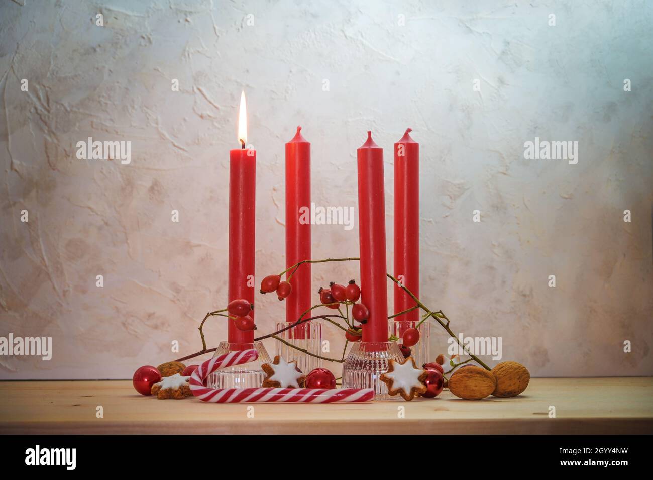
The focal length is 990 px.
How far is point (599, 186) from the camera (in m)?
1.05
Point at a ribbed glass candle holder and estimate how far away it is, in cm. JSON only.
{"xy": [369, 366], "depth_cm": 83.0}
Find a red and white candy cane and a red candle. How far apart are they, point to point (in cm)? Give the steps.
Red and white candy cane: at (264, 391), depth ≈ 81.1 cm
Red candle: at (241, 225), depth ≈ 86.3 cm
Offset across the image ≈ 13.8 cm
Depth offset = 86.3 - 81.1 = 5.2 cm
Distance = sqrt(offset across the image^2 + depth offset^2) = sqrt(13.8^2 + 5.2^2) = 14.7 cm
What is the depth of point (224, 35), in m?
1.05
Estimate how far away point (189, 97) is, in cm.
105.2
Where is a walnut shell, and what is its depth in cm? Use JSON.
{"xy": [472, 383], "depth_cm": 83.0}
